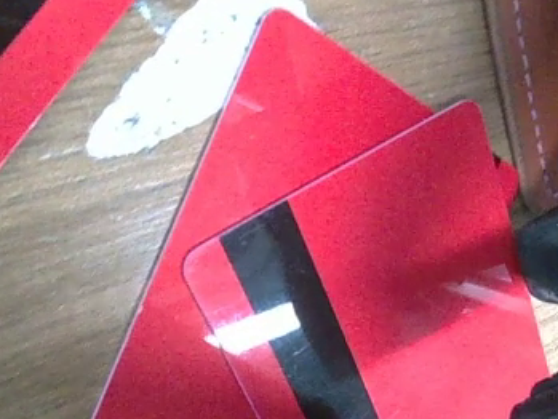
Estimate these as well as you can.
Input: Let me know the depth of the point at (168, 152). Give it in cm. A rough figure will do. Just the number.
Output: 8
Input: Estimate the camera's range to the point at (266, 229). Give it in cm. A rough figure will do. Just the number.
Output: 9
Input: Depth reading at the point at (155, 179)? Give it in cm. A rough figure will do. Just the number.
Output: 8
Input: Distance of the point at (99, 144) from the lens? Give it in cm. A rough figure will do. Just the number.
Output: 8
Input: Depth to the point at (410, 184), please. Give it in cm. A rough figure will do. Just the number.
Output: 10
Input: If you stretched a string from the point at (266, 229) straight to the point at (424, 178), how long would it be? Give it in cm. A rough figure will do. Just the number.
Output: 3
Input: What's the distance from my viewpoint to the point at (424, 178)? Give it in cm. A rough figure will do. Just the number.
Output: 10
